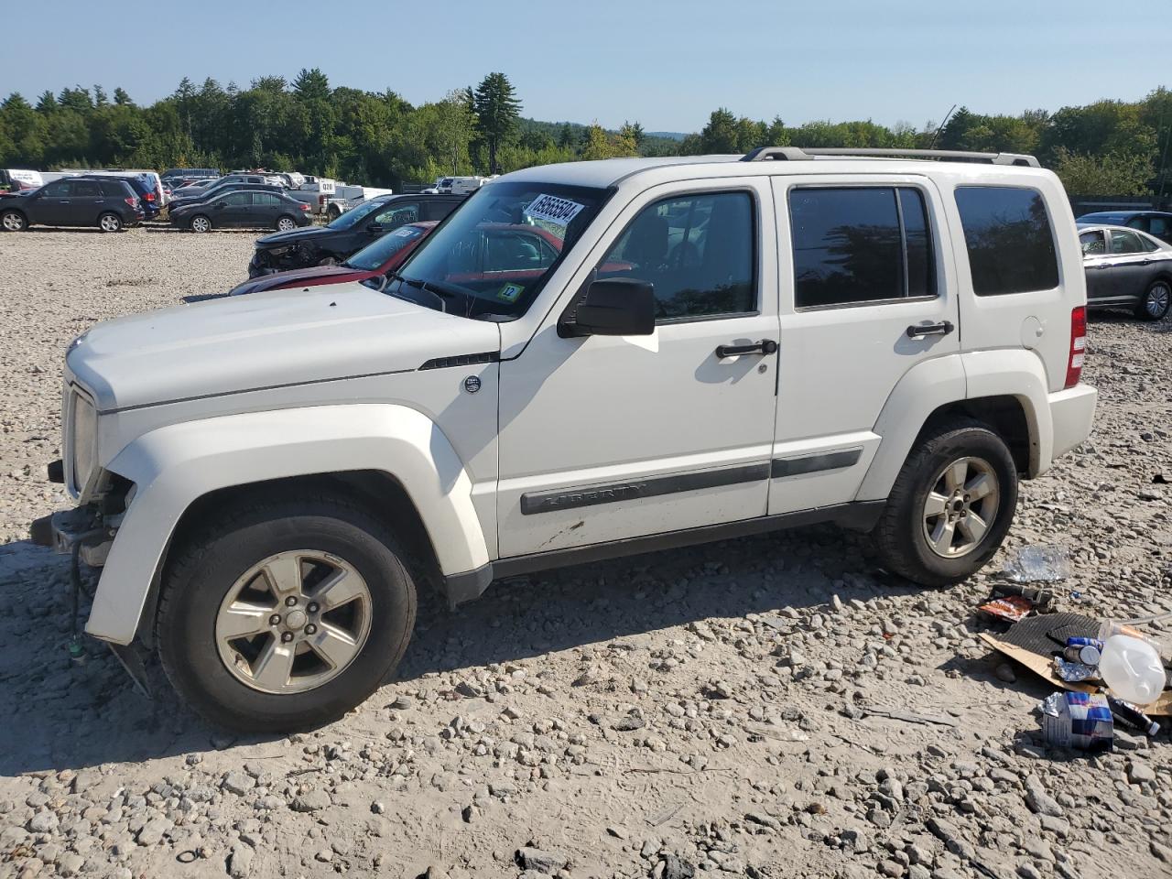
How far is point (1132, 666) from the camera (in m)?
4.074
